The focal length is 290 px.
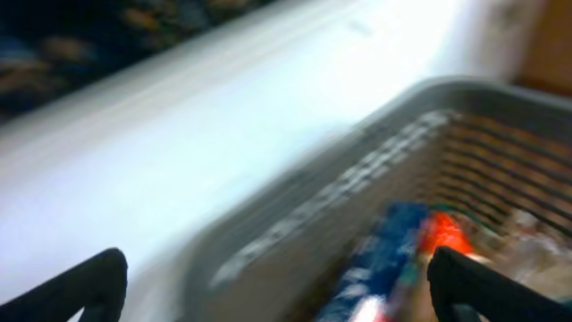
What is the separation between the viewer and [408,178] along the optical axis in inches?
17.22

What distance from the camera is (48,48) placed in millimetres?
285

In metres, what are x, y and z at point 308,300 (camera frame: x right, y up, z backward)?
(0.031, -0.196, -0.406)

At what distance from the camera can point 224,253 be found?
0.976ft

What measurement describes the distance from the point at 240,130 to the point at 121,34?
175mm

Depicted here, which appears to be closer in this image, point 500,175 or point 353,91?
point 500,175

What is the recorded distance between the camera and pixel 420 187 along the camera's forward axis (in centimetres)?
46.6

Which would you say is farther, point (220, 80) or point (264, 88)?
point (264, 88)

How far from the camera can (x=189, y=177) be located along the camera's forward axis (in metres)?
0.395

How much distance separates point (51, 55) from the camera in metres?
0.288

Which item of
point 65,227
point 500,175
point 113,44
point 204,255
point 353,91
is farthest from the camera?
point 353,91

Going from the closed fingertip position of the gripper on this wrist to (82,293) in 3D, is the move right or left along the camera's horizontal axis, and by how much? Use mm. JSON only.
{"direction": "left", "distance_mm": 48}

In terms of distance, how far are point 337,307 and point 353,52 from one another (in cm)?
35.9

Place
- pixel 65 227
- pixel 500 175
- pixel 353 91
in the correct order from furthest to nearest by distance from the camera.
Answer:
pixel 353 91
pixel 500 175
pixel 65 227

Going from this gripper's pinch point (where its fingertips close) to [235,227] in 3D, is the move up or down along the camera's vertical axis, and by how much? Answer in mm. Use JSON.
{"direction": "down", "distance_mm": 35}

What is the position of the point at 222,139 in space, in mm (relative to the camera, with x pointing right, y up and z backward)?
(-87, 29, -396)

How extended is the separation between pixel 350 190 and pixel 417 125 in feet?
0.427

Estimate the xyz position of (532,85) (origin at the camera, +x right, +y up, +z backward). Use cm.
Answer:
(66.2, 20.4, -77.4)

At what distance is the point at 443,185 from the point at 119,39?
502 millimetres

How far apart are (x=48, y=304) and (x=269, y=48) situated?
363 millimetres

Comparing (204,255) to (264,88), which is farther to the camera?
(264,88)

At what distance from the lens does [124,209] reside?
14.41 inches

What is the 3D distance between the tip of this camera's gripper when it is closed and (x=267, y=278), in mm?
277

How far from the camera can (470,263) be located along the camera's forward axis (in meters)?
0.075

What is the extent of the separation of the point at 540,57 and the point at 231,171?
2.856ft

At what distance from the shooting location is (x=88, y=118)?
1.016 ft

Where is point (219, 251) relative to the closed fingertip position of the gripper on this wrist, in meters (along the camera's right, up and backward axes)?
(-0.067, -0.057, -0.197)
